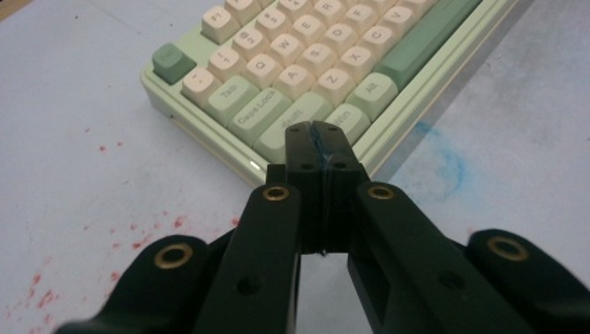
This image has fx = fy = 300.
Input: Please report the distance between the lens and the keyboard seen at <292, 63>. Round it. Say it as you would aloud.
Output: Seventeen centimetres
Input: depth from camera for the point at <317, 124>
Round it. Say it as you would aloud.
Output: Eleven centimetres
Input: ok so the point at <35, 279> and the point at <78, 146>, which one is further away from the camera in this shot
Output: The point at <78, 146>
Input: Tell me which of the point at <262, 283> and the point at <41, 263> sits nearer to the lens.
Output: The point at <262, 283>
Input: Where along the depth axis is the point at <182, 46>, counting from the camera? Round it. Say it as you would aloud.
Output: Eighteen centimetres
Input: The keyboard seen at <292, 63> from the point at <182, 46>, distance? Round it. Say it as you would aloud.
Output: Seven centimetres
